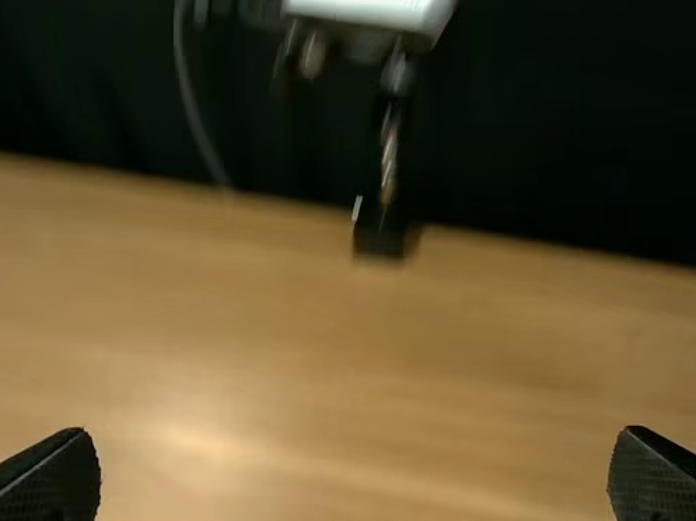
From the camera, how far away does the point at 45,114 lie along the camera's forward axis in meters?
0.65

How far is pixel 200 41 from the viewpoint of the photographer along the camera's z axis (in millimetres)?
517

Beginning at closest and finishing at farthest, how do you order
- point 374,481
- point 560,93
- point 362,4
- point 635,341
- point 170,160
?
point 362,4
point 374,481
point 635,341
point 560,93
point 170,160

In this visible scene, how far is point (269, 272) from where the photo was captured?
0.50 meters

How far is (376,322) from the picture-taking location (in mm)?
463

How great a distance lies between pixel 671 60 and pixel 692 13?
0.131 ft

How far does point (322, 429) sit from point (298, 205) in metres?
0.24

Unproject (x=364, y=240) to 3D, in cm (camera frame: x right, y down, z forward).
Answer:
(1.5, -1.8, 48.8)

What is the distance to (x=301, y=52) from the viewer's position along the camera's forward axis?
346mm

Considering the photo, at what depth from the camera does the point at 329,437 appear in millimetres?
403

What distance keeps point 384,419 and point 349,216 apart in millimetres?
210

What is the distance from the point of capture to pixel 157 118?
23.86 inches

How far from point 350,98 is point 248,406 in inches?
11.91

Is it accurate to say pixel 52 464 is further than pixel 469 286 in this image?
No

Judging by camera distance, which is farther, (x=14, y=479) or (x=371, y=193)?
(x=371, y=193)

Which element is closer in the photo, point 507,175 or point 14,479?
point 14,479

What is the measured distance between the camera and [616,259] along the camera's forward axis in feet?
1.63

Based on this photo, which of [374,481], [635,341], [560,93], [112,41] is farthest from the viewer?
[112,41]

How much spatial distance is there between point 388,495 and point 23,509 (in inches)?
13.20

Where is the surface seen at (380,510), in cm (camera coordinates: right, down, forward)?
(2.2, 17.1, 37.1)

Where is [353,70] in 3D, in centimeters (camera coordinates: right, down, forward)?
(0.5, -17.6, 50.4)

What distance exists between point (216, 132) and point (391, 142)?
239mm

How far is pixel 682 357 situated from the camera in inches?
17.11
